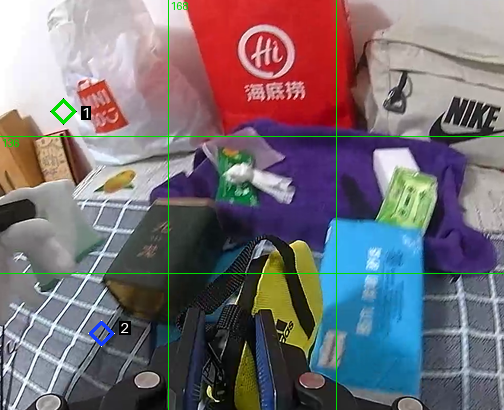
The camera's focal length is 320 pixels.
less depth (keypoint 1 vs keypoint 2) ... Keypoint 2.
